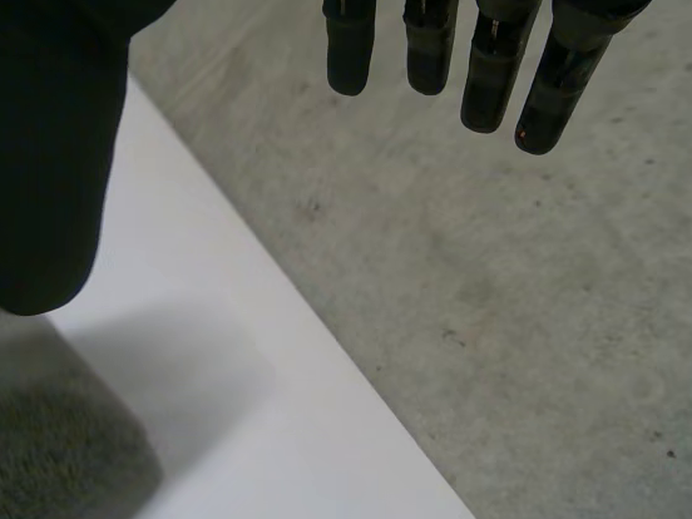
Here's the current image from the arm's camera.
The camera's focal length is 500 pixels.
1. How far apart are the spot at pixel x=367, y=326 and the spot at pixel x=301, y=258 in real space, point to point?
Options: 11 centimetres | 23 centimetres
11 centimetres
2. Determine the distance from the spot at pixel x=466, y=415 to the spot at pixel x=528, y=266.
Options: 2 centimetres | 9 centimetres | 18 centimetres | 4 centimetres
18 centimetres
3. Distance of the spot at pixel x=301, y=258 from the lens?
Options: 57 centimetres | 15 centimetres | 7 centimetres | 29 centimetres
57 centimetres
4. Give the depth of the spot at pixel x=528, y=266 relative to the camera.
Options: 88 centimetres | 52 centimetres
52 centimetres
5. Given 37 centimetres, is the spot at pixel x=466, y=415 nearer the camera than that?
Options: No | Yes
No
6. If I drew a straight line from the spot at pixel x=88, y=336 to the spot at pixel x=263, y=231, how long would it be?
Options: 18 centimetres | 33 centimetres | 10 centimetres
33 centimetres
